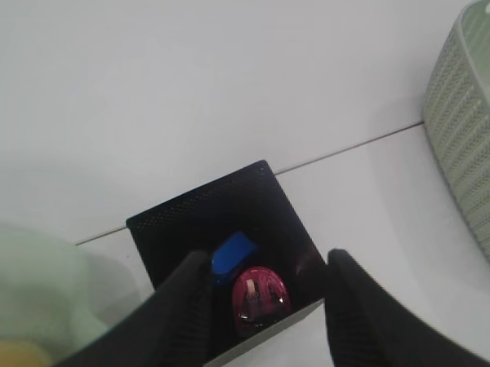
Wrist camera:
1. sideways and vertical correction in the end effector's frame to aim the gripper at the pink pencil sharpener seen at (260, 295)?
Move 0.1 inches left and 1.5 inches down.
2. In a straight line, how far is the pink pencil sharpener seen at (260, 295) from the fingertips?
I estimate 2.2 inches.
